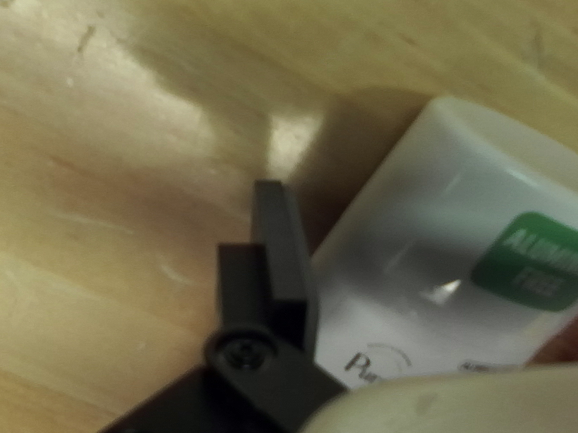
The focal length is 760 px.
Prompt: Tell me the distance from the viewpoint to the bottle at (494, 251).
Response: That's 14.8 cm.

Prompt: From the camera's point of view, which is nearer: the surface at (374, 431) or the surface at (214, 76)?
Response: The surface at (374, 431), I think.

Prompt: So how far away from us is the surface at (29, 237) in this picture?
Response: Estimated at 16.5 cm.

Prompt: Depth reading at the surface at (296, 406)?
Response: The camera is 9.5 cm from the surface at (296, 406).

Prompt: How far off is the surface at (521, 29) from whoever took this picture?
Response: Looks like 15.2 cm.

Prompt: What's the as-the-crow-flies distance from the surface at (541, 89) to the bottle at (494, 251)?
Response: Straight line: 3.6 cm.

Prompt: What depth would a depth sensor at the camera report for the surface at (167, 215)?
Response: Approximately 16.6 cm.

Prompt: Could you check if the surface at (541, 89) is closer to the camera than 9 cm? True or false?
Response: False.

